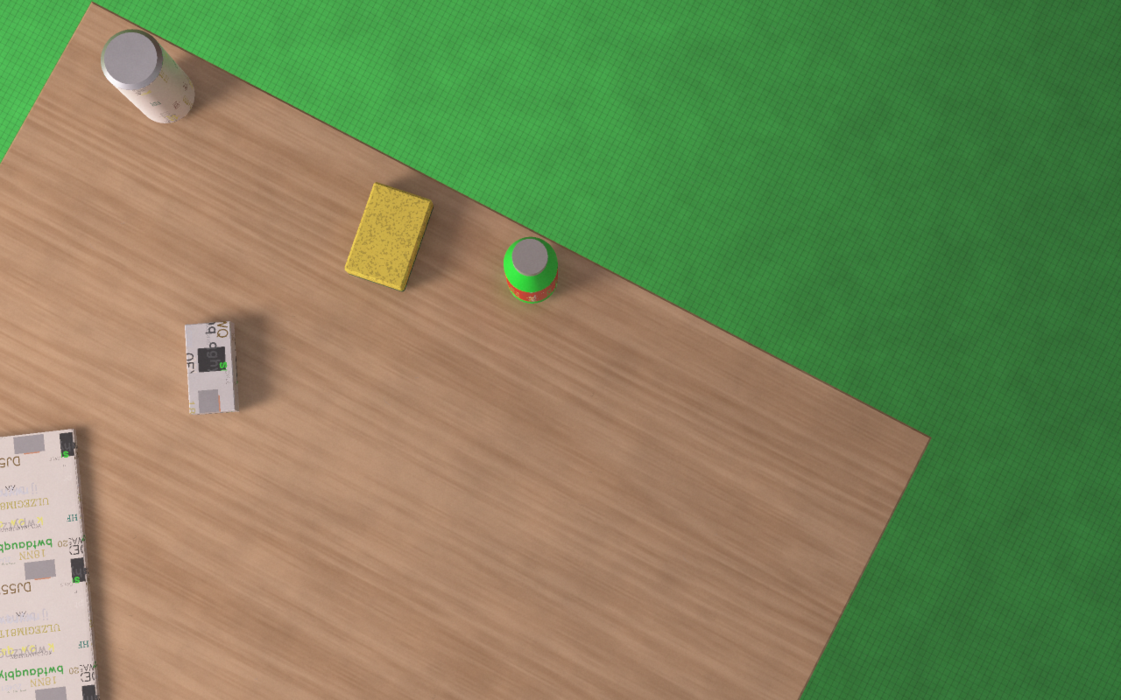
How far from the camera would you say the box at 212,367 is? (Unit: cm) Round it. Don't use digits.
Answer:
One hundred fifty-one centimetres
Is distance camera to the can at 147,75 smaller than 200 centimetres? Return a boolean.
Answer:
True
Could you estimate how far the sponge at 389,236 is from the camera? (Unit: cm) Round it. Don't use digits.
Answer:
One hundred fifty-one centimetres
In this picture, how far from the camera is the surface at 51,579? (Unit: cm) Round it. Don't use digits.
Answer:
One hundred fifty centimetres
